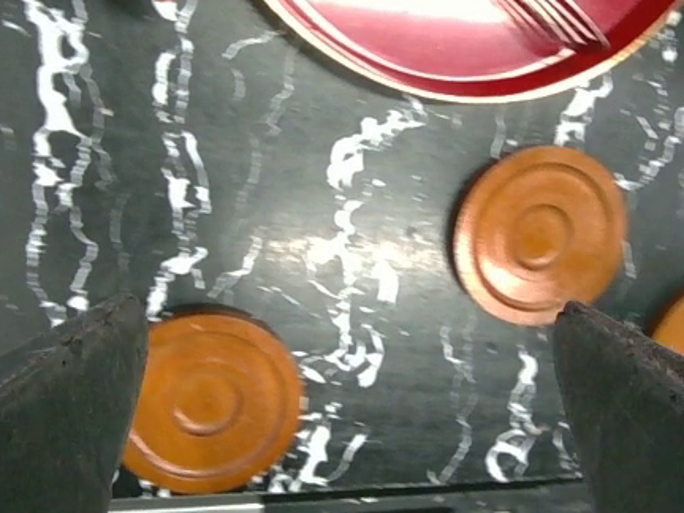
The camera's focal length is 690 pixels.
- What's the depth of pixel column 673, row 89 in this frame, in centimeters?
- about 40.5 centimeters
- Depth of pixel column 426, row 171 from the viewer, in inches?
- about 15.3 inches
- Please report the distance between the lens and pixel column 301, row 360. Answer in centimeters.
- about 40.4 centimeters
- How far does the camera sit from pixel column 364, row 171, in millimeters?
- about 380 millimeters
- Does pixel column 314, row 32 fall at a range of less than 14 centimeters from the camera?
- no
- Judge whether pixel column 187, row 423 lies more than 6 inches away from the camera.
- yes
